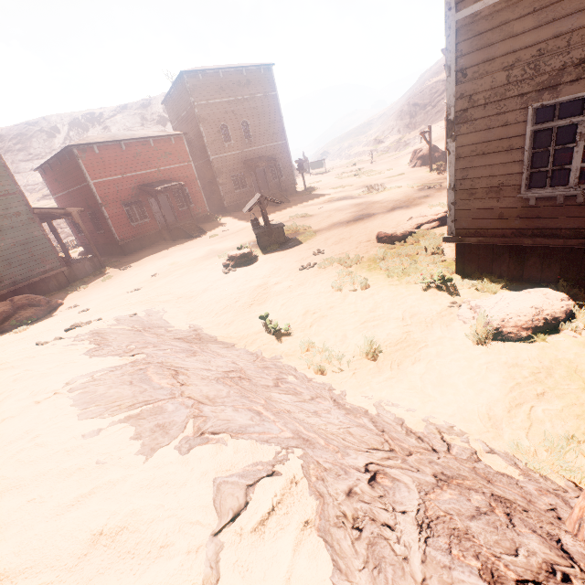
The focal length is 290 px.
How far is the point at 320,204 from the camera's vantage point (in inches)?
842

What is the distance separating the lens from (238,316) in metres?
7.93

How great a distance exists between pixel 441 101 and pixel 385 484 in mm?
65030

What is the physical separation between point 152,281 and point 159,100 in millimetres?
64668

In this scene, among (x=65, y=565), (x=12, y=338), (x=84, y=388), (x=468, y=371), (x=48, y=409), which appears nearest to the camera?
(x=65, y=565)

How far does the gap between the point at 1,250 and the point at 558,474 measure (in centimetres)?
2007

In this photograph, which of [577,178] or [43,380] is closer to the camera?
[43,380]

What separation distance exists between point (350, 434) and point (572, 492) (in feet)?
6.94

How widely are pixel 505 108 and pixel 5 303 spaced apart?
57.1ft

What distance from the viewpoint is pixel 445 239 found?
6.88 metres

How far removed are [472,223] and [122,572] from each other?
7475 mm

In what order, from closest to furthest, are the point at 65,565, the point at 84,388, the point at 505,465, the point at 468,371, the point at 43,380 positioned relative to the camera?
the point at 65,565 < the point at 84,388 < the point at 43,380 < the point at 505,465 < the point at 468,371

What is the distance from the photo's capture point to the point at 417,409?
399 centimetres

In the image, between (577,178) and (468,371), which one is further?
(577,178)

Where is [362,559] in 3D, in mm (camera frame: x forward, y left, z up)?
(1027, -246, -939)

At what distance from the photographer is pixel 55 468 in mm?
1434

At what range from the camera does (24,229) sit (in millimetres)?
14578

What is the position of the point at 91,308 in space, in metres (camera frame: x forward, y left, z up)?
(10.98, 7.53, -0.60)

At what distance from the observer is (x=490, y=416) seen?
375cm

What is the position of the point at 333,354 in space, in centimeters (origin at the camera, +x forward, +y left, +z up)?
(555, -77, -117)

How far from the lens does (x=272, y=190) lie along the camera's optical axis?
28656mm

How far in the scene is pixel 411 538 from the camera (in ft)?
3.89

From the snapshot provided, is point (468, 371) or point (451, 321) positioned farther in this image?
point (451, 321)
